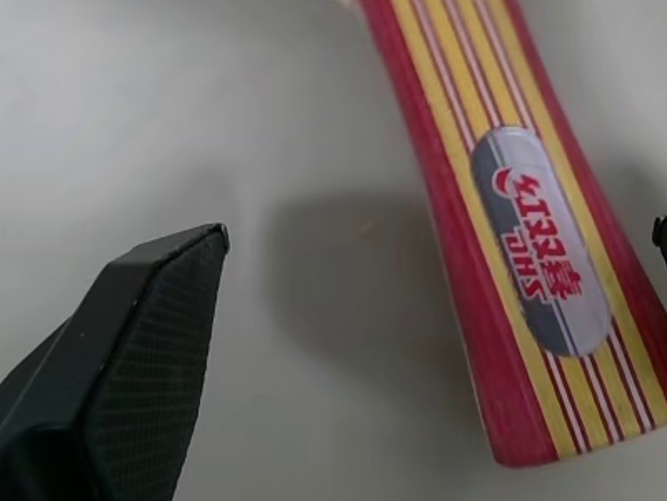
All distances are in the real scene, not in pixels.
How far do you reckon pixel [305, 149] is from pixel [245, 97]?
Around 1.6 cm.
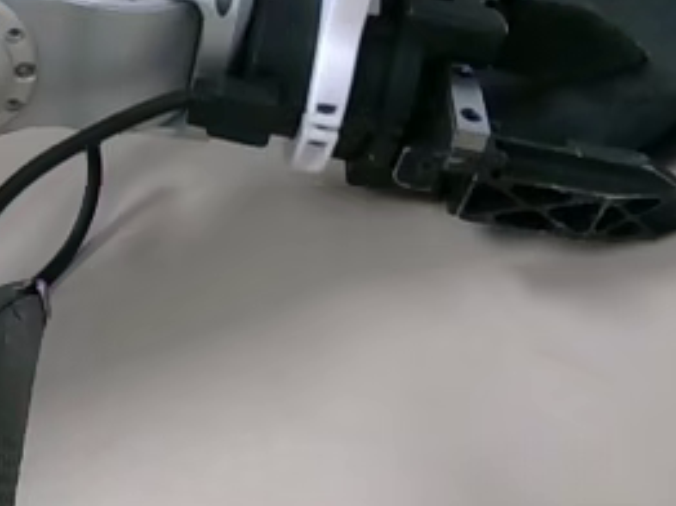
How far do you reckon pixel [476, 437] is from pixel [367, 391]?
Around 3.2 cm.
